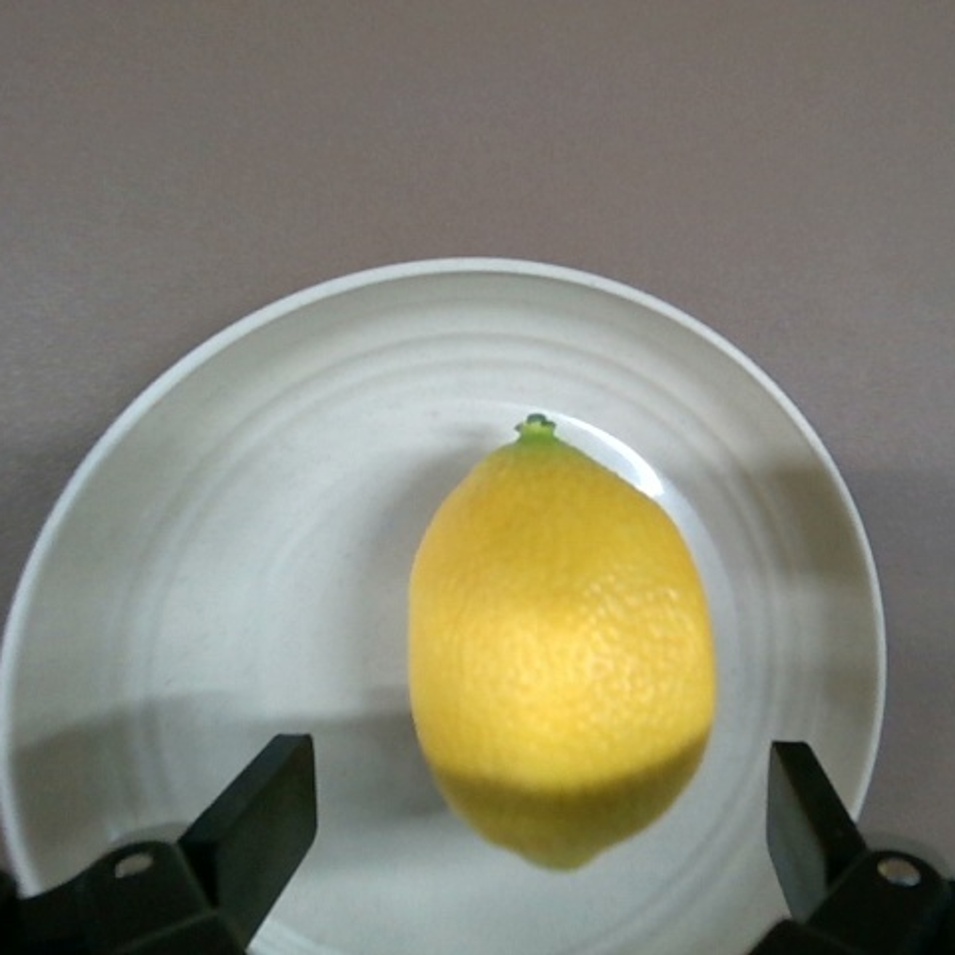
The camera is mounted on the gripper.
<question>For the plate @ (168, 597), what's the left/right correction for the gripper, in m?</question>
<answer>Left: 0.081 m</answer>
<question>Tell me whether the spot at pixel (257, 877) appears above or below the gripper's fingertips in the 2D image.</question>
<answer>Below</answer>
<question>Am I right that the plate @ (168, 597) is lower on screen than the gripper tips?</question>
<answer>No</answer>
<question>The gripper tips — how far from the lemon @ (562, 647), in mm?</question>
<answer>Approx. 47 mm</answer>
